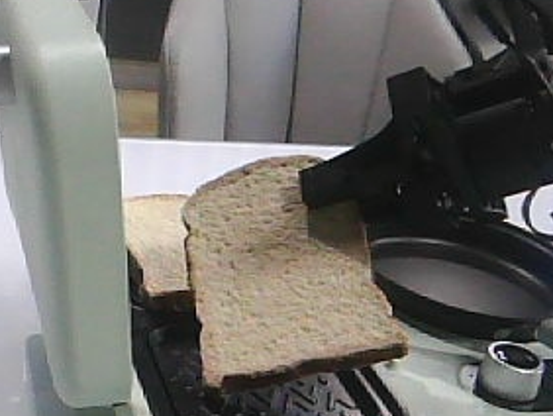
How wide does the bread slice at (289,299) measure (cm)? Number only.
9.2
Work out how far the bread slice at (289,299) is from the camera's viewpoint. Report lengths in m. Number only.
0.484
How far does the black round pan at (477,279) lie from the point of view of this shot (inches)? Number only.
26.4
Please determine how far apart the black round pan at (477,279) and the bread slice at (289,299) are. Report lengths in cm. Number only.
23.5
